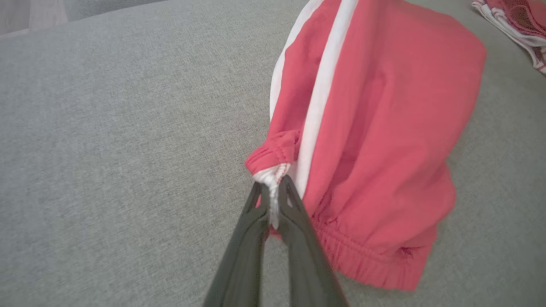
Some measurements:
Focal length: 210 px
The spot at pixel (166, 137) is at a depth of 144mm.
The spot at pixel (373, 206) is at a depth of 103mm.
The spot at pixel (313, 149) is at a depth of 106mm.
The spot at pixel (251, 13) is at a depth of 229mm.
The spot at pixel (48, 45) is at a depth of 186mm.
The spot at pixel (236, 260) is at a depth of 60mm.
